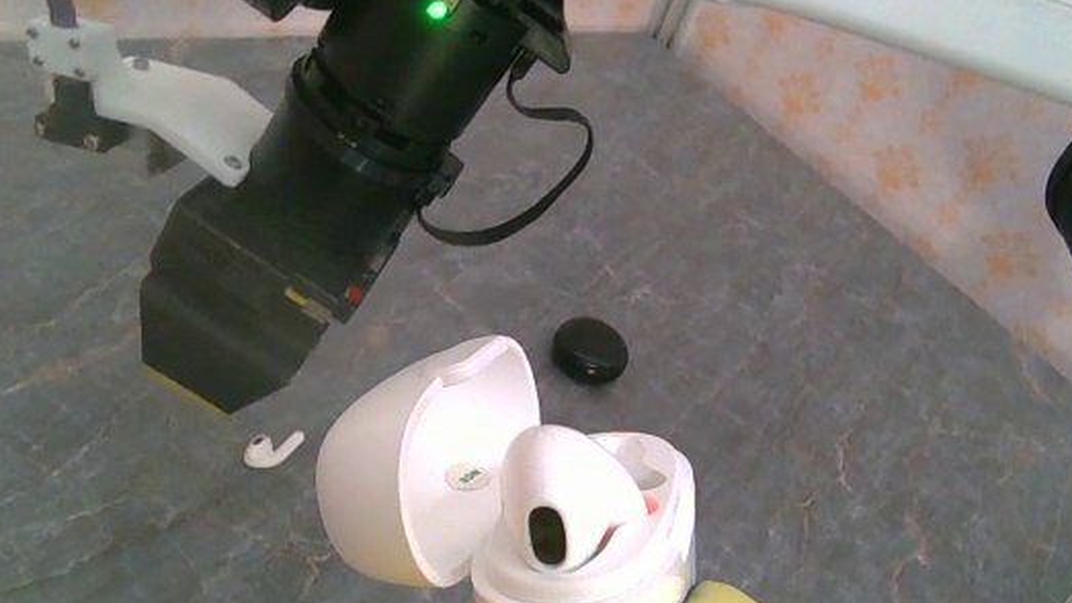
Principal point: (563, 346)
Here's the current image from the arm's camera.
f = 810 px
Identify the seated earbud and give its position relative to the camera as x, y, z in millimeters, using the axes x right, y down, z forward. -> 0, 16, 75
